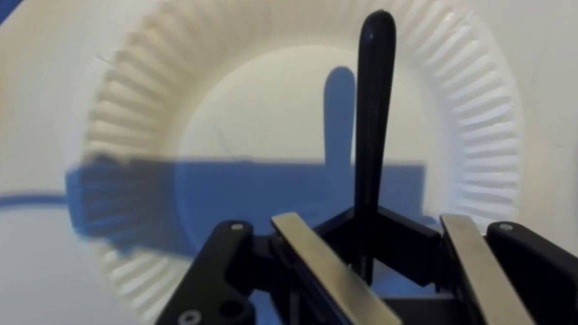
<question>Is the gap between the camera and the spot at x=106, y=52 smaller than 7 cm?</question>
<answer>no</answer>
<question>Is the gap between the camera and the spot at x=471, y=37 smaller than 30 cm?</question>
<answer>yes</answer>
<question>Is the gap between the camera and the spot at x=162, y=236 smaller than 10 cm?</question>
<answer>no</answer>
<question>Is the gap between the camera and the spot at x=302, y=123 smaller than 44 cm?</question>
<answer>yes</answer>
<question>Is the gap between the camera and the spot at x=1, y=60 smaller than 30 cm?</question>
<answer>yes</answer>
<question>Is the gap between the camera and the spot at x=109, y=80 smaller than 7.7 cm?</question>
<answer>no</answer>
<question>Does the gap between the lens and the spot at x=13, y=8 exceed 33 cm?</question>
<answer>no</answer>
